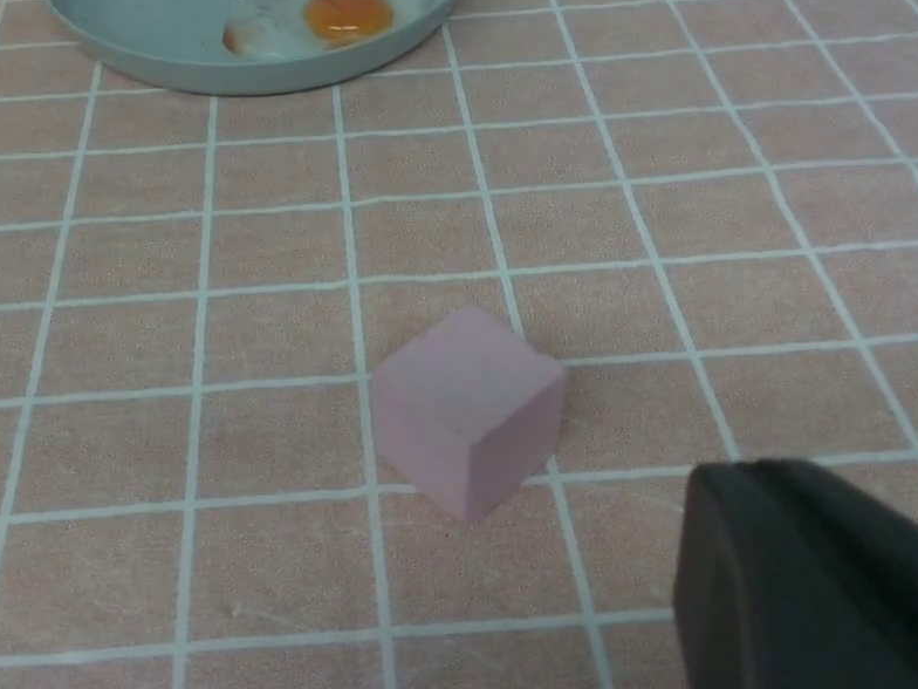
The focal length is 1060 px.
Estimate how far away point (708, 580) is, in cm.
9.3
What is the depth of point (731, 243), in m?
0.339
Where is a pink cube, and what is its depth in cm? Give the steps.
Position in the image: (466, 391)
Endpoints: (400, 349), (539, 468)
Size in the image = sqrt((539 - 400)^2 + (468 - 349)^2) = 183 px
Actual size ≈ 4.8 cm
Depth = focal length * actual size / size in the image = 1060 * 4.8 / 183 = 27.8 cm
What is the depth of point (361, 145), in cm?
38.7
